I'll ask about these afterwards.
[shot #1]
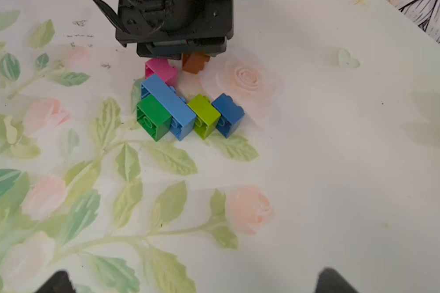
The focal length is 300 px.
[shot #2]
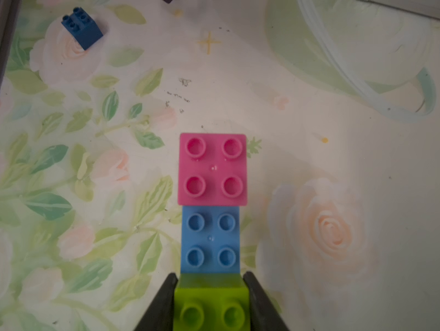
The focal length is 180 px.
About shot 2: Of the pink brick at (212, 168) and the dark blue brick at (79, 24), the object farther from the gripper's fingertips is the dark blue brick.
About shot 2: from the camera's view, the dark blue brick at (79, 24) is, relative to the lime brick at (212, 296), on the left.
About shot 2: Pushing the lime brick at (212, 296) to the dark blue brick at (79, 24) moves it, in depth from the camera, farther
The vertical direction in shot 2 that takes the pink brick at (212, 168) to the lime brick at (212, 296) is down.
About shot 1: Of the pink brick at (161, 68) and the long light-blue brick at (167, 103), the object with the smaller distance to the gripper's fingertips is the long light-blue brick.
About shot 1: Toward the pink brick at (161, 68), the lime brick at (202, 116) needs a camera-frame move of 45 millimeters to the left, 49 millimeters up and 22 millimeters forward.
